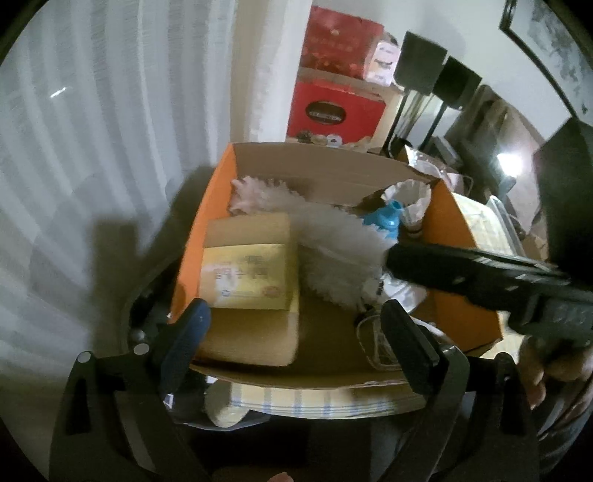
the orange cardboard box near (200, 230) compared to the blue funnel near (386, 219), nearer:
the orange cardboard box
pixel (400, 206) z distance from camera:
26 cm
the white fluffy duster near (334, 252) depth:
23 cm
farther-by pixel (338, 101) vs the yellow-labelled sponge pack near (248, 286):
38 cm
